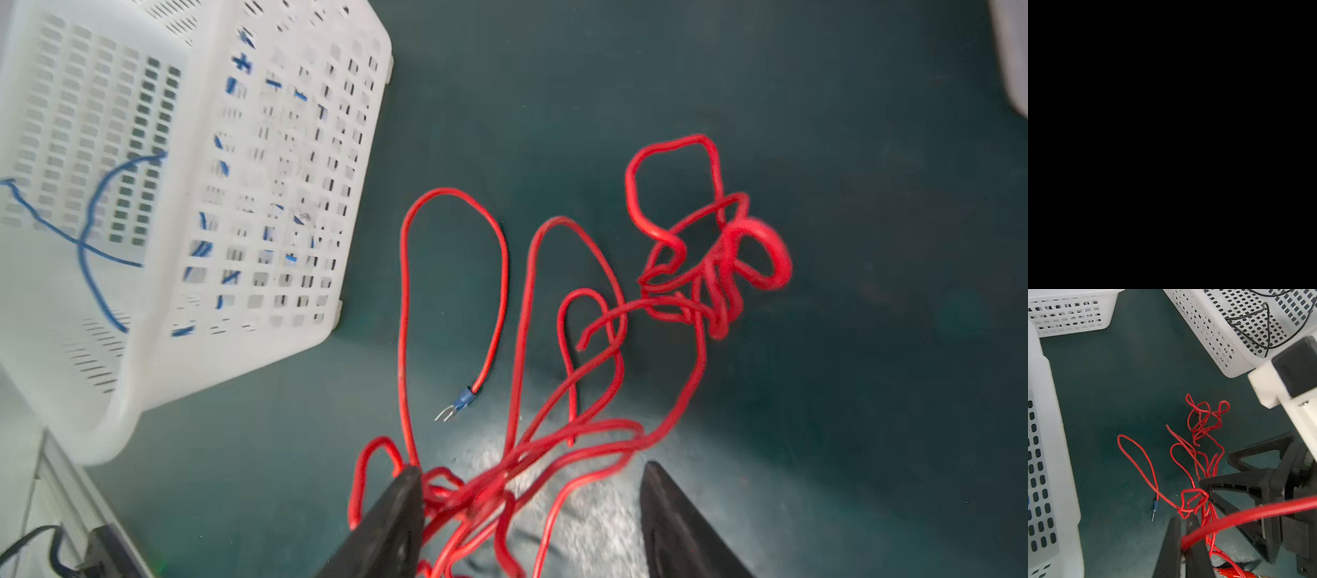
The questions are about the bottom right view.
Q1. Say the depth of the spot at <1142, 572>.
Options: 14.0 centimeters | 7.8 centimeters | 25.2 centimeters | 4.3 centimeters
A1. 25.2 centimeters

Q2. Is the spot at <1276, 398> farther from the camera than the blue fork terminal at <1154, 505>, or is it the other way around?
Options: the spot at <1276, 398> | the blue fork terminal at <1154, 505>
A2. the blue fork terminal at <1154, 505>

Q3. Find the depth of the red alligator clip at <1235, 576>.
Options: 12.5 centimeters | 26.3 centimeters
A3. 26.3 centimeters

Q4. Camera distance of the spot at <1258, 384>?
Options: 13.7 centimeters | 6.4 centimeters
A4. 13.7 centimeters

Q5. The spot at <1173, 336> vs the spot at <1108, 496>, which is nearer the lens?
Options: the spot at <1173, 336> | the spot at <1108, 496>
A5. the spot at <1108, 496>

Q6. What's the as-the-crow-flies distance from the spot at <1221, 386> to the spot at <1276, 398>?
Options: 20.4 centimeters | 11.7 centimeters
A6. 20.4 centimeters

